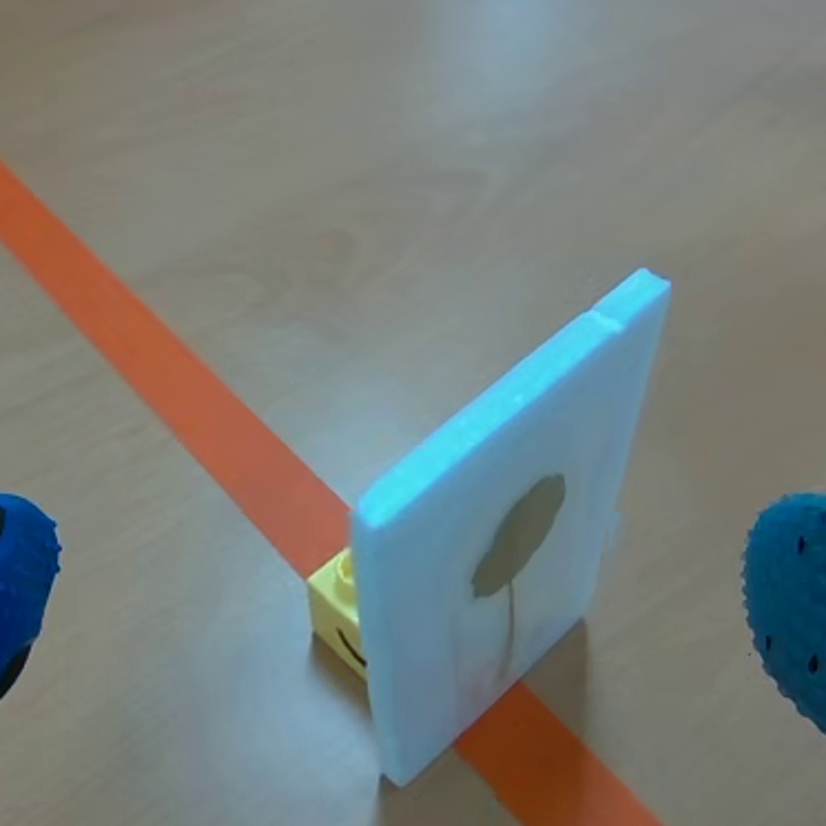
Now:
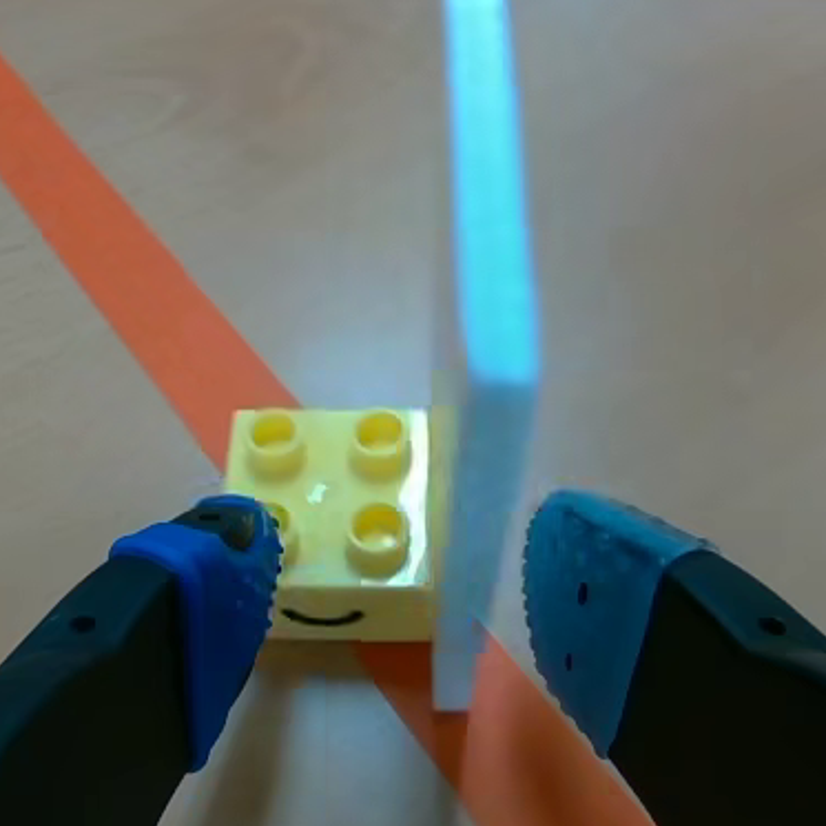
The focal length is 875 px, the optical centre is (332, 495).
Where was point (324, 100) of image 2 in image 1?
[382, 285]
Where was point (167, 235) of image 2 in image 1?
[266, 409]
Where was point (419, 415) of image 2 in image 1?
hidden
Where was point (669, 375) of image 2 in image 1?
[701, 513]
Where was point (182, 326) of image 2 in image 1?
[291, 488]
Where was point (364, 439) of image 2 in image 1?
hidden
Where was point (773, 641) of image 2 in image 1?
on the gripper
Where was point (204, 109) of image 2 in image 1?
[281, 296]
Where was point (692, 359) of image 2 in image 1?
[717, 499]
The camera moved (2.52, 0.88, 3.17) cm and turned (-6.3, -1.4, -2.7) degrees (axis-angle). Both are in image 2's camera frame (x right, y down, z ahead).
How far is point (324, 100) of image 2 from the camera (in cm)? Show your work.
Same point in image 1: (382, 285)
Lens distortion: small
With the camera's turn undone = (382, 285) rotated by (6.3, 1.4, 2.7) degrees = (418, 183)
Disparity in x = 418 - 324 = 94 px
Pixels from centre = 418 - 332 = 86 px
Depth = (focal length × move right - pixels from centre × move ahead) / disparity = (875 × 2.52 - 86 × 3.17) / 94 = (2205 - 272.62) / 94 = 1932.38 / 94 = 20.6 cm
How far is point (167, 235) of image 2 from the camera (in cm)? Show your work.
Same point in image 1: (266, 409)
Lens distortion: small
With the camera's turn undone = (266, 409) rotated by (6.3, 1.4, 2.7) degrees = (293, 308)
Disparity in x = 293 - 167 = 126 px
Pixels from centre = 293 - 332 = -39 px
Depth = (focal length × move right - pixels from centre × move ahead) / disparity = (875 × 2.52 - (-39) × 3.17) / 126 = (2205 - (-123.63)) / 126 = 2328.63 / 126 = 18.5 cm
